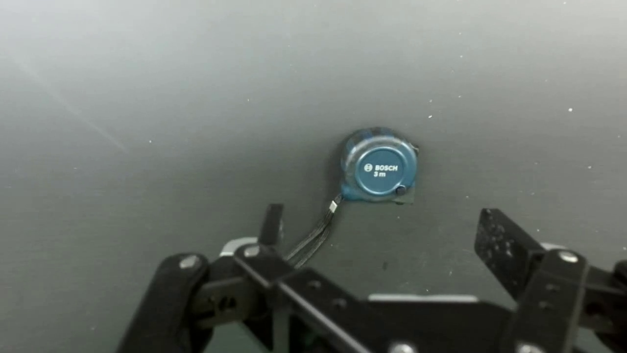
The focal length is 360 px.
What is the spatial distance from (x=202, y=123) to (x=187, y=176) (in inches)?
2.00

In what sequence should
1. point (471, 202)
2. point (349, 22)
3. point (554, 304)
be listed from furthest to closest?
point (471, 202)
point (349, 22)
point (554, 304)

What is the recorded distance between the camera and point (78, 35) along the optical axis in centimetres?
28.1

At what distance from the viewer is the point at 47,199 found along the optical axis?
1.061 ft

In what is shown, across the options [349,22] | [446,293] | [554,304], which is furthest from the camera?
[446,293]

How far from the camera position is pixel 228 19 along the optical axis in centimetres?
28.2

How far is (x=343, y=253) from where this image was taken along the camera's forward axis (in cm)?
35.2

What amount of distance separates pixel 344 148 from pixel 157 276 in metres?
0.231

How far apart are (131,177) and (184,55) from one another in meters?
0.118

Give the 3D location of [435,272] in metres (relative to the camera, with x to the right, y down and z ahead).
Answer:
(0.121, 0.095, 0.362)

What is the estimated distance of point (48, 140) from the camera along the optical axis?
1.005ft

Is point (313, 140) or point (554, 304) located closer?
point (554, 304)

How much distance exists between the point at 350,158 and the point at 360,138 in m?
0.020

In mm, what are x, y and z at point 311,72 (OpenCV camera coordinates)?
(-3, -87, 296)

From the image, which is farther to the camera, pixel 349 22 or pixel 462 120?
pixel 462 120

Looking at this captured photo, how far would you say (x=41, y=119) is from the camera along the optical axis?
0.301 m

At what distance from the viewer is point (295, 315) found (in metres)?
0.091

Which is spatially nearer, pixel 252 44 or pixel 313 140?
pixel 252 44

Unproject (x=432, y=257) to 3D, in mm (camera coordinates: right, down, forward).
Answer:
(116, 78, 356)

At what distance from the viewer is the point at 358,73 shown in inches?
11.74

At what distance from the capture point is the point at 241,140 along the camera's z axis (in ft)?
1.024
